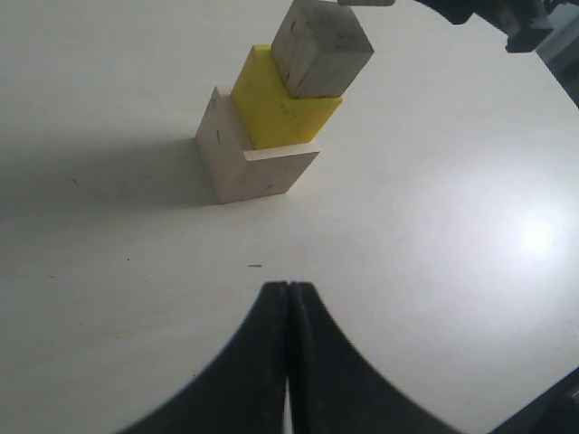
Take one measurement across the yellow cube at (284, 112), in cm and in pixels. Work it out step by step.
Actual size ≈ 8.2 cm
Edge pixels: (238, 79), (315, 135)
Size in pixels = √((315 − 238)² + (135 − 79)²) = 95 px
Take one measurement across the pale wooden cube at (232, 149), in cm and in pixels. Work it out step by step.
Actual size ≈ 10.8 cm
Edge pixels: (199, 128), (290, 187)
Size in pixels = √((290 − 199)² + (187 − 128)²) = 108 px
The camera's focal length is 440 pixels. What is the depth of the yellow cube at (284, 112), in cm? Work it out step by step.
Depth = focal length × actual size ÷ size in pixels = 440 × 8.2 ÷ 95 = 38.0 cm
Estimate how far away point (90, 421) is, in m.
0.306
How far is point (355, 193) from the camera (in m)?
0.512
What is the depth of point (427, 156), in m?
0.597
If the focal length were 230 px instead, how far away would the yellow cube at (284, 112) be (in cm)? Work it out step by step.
Depth = focal length × actual size ÷ size in pixels = 230 × 8.2 ÷ 95 = 19.9 cm
